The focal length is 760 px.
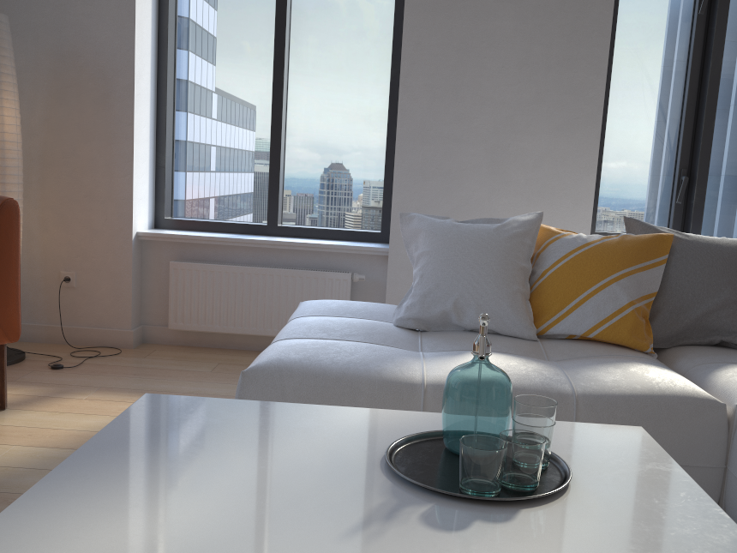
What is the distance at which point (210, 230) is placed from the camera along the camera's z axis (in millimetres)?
4205

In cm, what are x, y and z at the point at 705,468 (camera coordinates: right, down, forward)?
(91, 52, 202)

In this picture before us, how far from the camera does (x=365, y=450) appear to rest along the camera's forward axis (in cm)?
140

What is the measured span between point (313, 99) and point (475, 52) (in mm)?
977

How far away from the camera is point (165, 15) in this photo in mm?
4077

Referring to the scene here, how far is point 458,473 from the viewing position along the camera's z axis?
1302 millimetres

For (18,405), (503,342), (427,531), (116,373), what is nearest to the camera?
(427,531)

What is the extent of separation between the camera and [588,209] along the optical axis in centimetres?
377

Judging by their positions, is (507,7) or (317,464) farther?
(507,7)

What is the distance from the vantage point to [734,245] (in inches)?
108

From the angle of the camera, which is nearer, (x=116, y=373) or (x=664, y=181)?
(x=116, y=373)

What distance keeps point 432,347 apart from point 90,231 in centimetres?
220

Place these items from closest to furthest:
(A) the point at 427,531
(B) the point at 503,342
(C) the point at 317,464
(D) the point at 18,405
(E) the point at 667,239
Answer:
(A) the point at 427,531 → (C) the point at 317,464 → (B) the point at 503,342 → (E) the point at 667,239 → (D) the point at 18,405

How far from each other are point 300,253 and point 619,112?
6.24 ft

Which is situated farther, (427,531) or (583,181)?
(583,181)

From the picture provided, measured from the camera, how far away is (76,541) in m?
1.00

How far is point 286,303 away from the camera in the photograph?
3.93m

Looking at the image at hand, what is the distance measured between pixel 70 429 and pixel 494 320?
154 cm

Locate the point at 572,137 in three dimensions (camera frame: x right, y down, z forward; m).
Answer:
(1.00, -0.68, 3.73)

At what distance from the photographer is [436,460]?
136 cm

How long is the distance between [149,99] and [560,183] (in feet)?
7.10

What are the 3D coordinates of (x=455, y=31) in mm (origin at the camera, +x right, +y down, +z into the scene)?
(421, -1182, 3691)

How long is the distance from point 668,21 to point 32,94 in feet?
10.9
